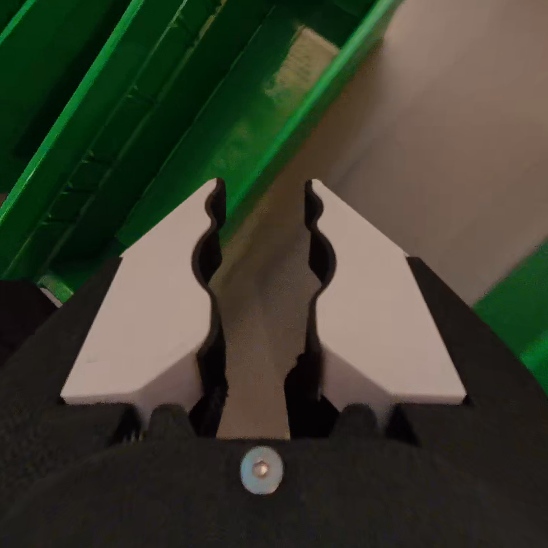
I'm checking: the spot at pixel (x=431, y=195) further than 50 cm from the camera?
no

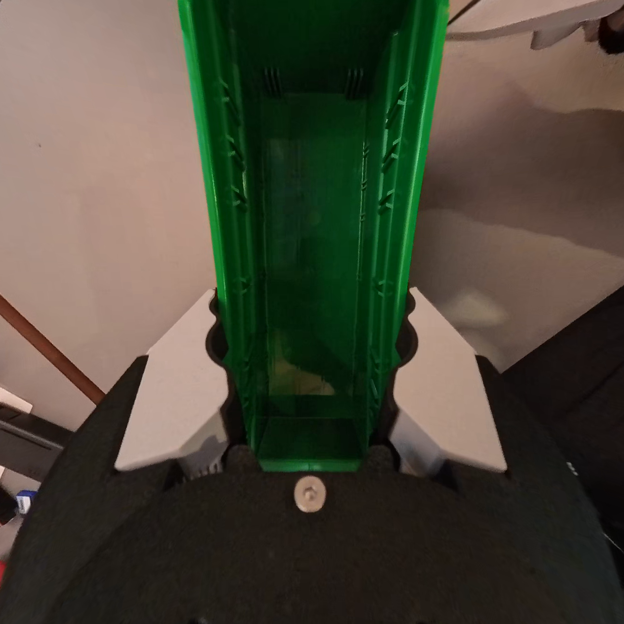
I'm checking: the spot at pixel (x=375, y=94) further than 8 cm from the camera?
yes

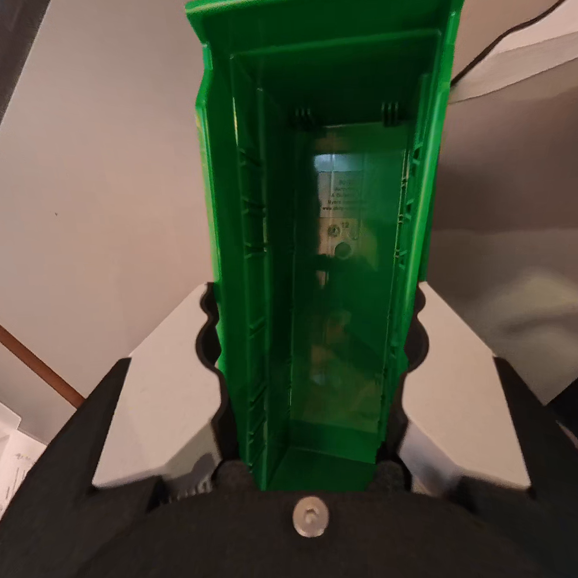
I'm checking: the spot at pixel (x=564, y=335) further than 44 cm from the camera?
no

